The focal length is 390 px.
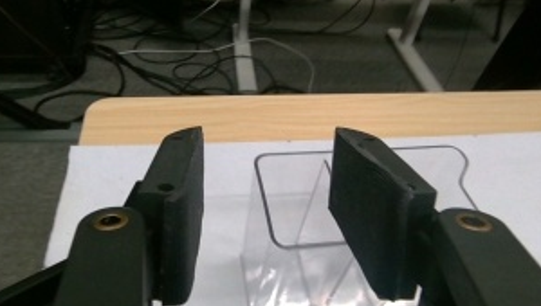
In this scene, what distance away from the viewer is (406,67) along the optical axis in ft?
5.653

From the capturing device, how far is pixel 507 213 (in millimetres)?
352

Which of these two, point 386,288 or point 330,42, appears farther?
point 330,42

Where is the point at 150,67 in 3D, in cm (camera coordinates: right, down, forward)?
(-46.9, -33.3, 149.7)

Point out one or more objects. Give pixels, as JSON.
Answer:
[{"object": "organizer", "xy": [302, 287]}]

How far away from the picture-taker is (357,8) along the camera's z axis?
2.080 meters

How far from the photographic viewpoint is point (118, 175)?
0.326 m

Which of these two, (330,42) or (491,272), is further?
(330,42)

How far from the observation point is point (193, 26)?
1749 mm

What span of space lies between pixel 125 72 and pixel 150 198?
1.512m

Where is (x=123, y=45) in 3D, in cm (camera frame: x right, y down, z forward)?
(-60.8, -44.3, 157.6)

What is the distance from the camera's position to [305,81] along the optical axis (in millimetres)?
1556

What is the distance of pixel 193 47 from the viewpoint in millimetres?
1624

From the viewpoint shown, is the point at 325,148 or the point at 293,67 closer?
the point at 325,148

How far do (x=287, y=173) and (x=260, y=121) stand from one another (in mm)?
190

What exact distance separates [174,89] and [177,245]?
1.411 metres

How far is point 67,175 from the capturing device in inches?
12.57

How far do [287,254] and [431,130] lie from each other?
315mm
